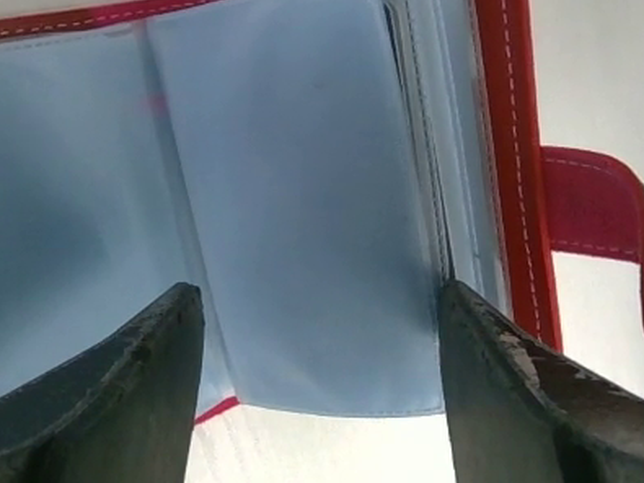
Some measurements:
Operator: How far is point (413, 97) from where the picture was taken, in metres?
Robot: 0.131 meters
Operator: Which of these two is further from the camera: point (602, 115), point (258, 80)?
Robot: Point (602, 115)
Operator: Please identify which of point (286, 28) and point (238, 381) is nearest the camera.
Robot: Point (286, 28)
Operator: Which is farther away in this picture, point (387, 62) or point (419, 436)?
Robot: Point (419, 436)
